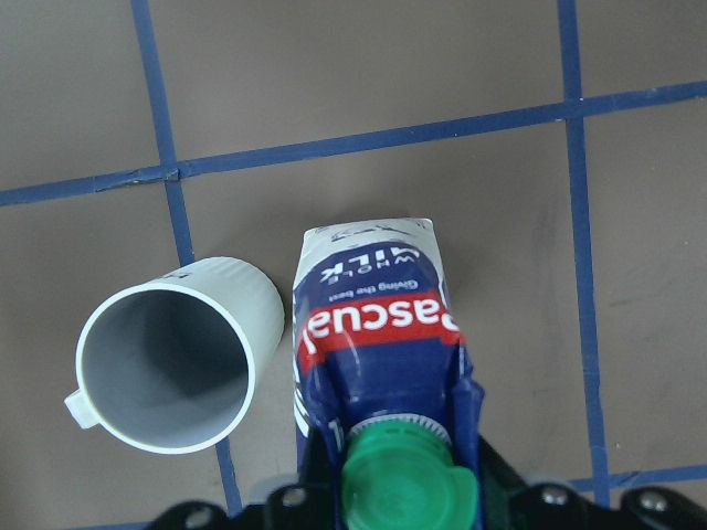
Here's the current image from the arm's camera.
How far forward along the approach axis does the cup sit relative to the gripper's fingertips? Around 15.7 cm
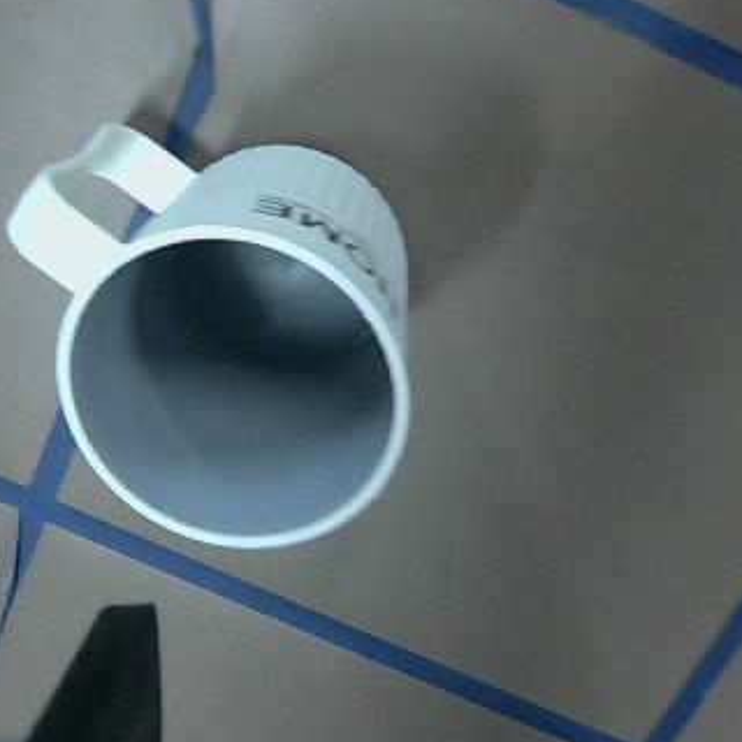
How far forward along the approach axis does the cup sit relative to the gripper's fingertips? Around 17.9 cm
